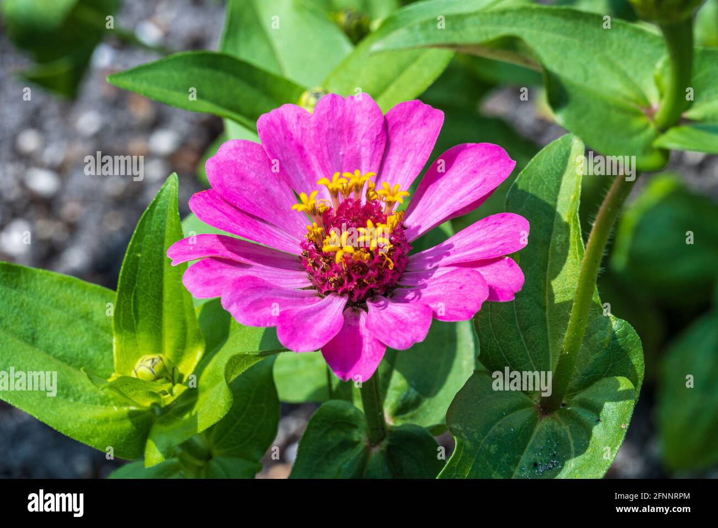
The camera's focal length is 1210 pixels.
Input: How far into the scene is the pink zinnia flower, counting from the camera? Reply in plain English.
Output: Somewhere near 8.8 inches.
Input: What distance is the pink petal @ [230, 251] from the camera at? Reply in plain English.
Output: It's about 8.2 inches away.
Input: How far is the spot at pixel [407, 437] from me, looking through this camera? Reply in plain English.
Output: Maybe 9.2 inches.
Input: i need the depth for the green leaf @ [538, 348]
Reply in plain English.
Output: Estimated at 8.6 inches.
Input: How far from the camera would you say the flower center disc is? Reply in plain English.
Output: Approximately 8.7 inches.
